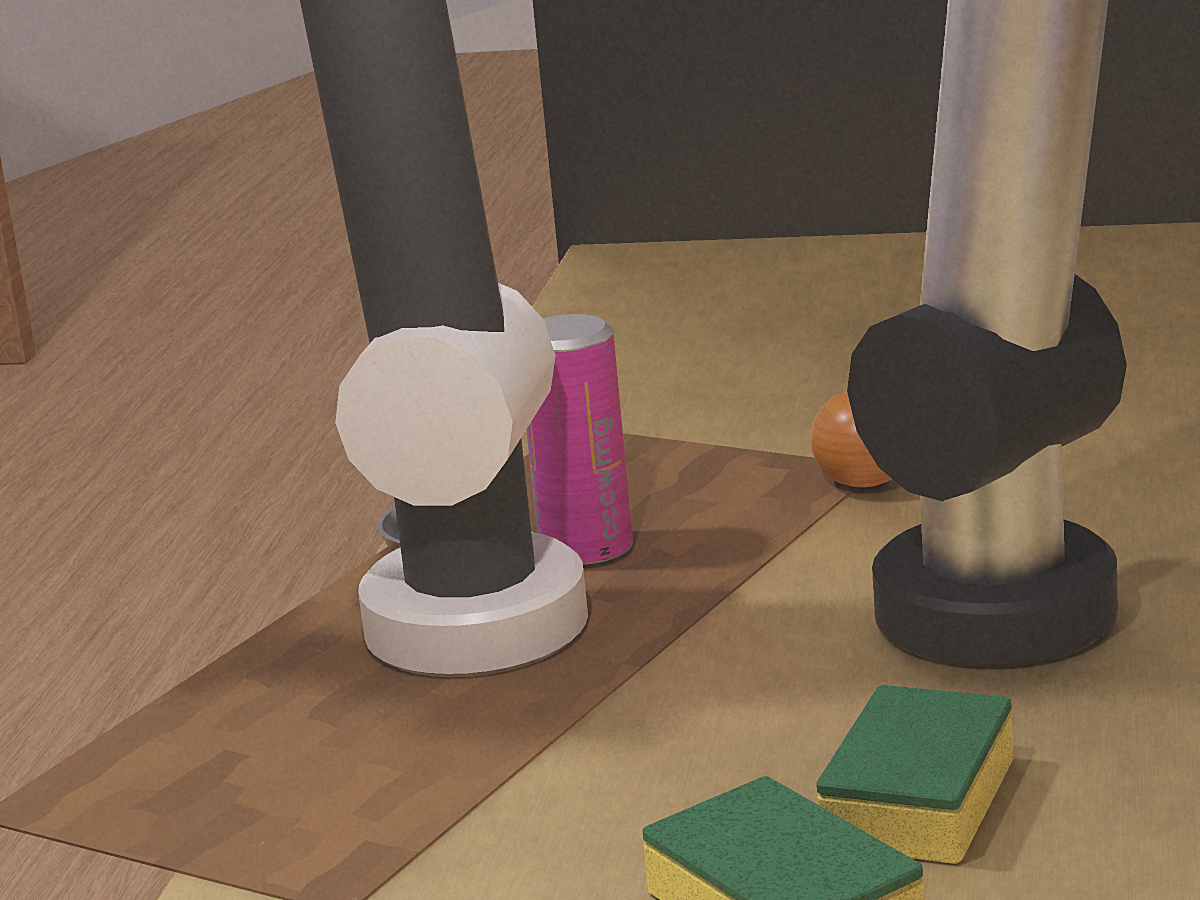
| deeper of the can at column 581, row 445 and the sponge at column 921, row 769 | the can |
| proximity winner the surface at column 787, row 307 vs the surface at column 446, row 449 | the surface at column 446, row 449 |
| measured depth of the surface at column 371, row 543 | 3.15 meters |
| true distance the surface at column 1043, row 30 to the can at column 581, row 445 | 0.37 meters |
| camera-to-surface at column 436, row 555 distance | 1.29 meters |
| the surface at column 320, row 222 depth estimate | 4.58 meters |
